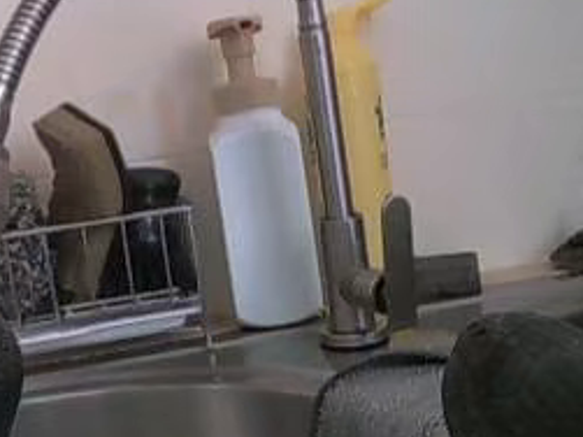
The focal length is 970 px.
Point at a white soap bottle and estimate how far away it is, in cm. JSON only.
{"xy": [254, 140], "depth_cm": 57.7}
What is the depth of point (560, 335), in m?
0.09
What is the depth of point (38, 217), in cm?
56.3
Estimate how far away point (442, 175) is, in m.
0.65
